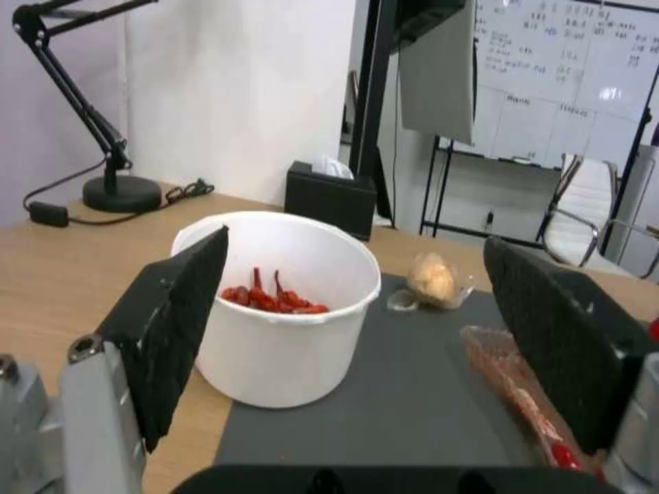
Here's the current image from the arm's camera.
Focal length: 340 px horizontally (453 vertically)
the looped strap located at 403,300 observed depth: 54.8 centimeters
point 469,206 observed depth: 317.7 centimeters
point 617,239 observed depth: 297.6 centimeters
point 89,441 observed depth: 5.7 centimeters
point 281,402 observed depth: 32.2 centimeters
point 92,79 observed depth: 77.7 centimeters
